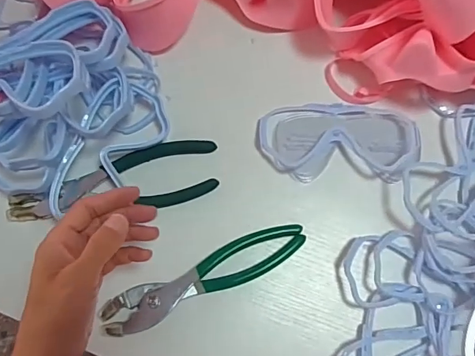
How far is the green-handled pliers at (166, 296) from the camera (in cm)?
41.7
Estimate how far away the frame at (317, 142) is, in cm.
43.9
